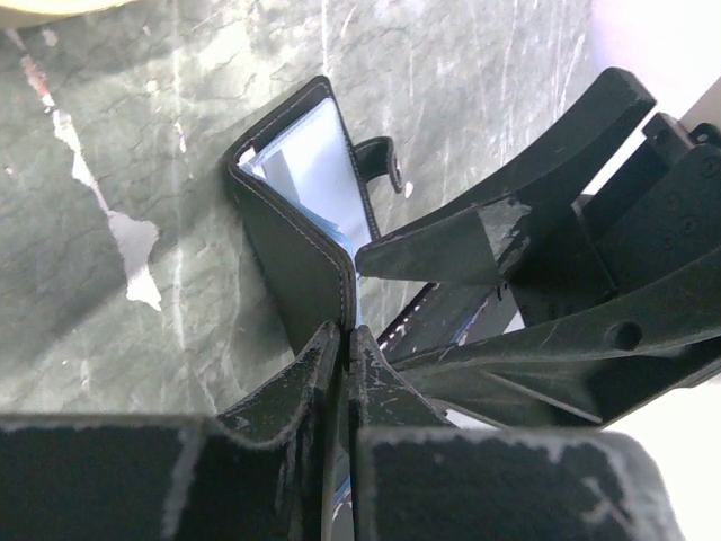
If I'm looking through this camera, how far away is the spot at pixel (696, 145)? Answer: Close to 14.7cm.
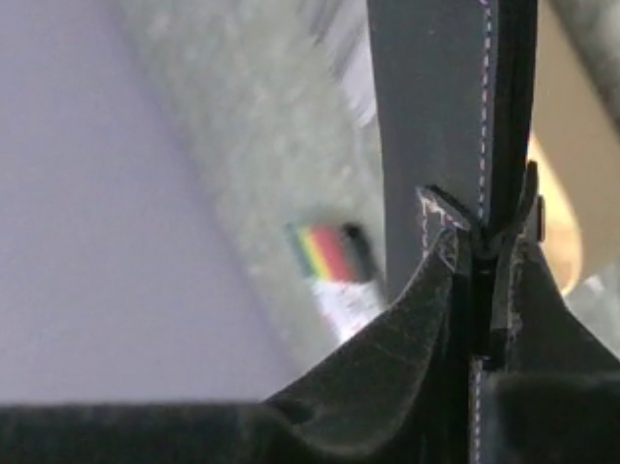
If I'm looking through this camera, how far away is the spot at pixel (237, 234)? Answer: Close to 82.8cm.
